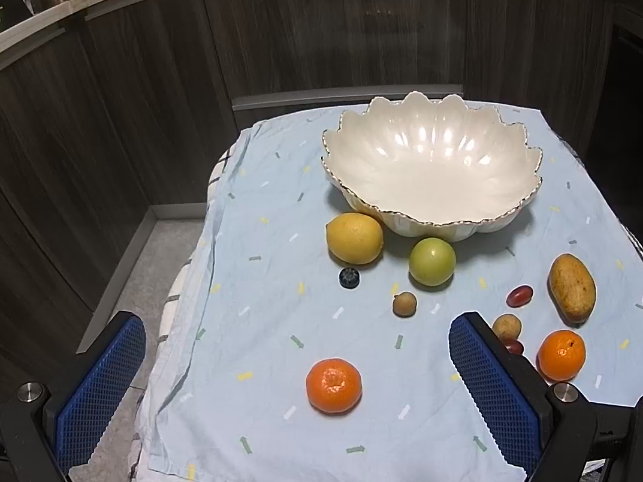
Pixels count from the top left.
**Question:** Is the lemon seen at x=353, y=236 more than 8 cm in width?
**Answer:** no

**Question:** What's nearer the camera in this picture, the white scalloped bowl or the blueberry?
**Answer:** the blueberry

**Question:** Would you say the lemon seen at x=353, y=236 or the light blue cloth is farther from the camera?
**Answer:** the lemon

